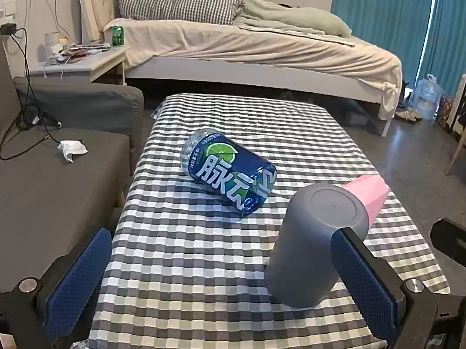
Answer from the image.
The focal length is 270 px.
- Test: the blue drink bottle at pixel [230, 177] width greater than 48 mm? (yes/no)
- yes
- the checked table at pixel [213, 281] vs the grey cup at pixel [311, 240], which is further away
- the checked table
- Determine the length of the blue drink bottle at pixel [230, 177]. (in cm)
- 12.2 cm
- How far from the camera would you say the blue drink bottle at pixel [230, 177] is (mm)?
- 297 mm
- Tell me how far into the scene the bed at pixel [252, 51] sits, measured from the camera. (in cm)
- 149.6 cm
